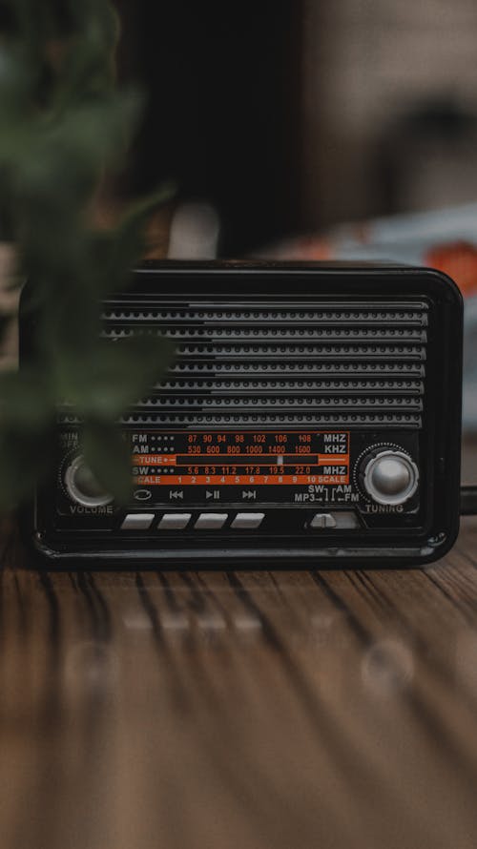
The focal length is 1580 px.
* **the button row major axis length (cm):** 5.7
* **longest side of the vintage radio at (275, 424) (cm):** 18.5
* **the button row depth (cm):** 63.9
